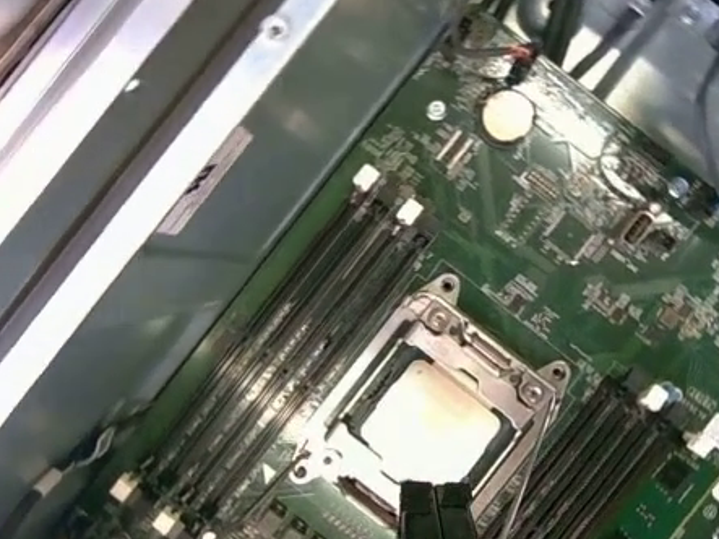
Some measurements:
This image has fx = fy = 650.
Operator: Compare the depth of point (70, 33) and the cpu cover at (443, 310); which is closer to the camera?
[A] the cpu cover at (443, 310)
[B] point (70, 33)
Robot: [A] the cpu cover at (443, 310)
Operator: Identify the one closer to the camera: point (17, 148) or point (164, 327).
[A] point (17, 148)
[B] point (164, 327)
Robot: [B] point (164, 327)
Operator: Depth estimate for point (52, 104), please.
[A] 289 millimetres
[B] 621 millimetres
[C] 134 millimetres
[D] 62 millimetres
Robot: [A] 289 millimetres
